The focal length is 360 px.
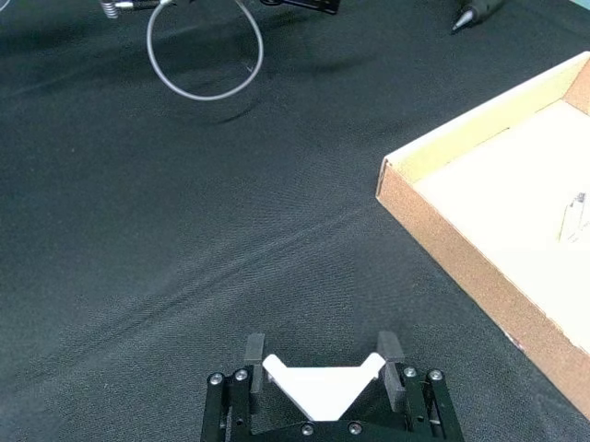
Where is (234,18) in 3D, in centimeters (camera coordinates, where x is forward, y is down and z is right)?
(38.0, -21.4, -6.3)

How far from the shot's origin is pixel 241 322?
0.208 meters

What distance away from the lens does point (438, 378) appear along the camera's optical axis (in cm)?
13.3

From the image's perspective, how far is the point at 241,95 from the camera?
0.314 meters

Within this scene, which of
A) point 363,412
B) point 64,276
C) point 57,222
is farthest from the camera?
point 57,222

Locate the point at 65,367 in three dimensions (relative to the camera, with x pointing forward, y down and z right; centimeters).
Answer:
(19.7, 8.0, -12.5)

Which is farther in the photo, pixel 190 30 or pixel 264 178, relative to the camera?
pixel 190 30

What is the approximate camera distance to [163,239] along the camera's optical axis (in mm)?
238

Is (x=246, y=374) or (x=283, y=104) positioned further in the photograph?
(x=283, y=104)

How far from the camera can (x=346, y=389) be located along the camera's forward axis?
149 millimetres

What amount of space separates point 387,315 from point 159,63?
303 millimetres

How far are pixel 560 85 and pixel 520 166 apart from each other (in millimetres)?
79

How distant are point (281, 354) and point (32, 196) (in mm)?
213

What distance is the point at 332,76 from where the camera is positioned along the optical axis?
0.326 metres

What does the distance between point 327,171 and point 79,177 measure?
0.185 meters

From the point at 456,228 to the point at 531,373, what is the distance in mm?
85

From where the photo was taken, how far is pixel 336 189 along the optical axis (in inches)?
10.13

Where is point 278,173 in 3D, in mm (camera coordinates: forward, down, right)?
(266, -35, -11)

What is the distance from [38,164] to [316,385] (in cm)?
26.7

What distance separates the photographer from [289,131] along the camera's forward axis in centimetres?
28.9

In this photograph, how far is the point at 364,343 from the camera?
0.199 m

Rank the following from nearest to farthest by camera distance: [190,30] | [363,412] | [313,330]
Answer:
[363,412] → [313,330] → [190,30]

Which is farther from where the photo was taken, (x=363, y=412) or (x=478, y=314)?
(x=478, y=314)
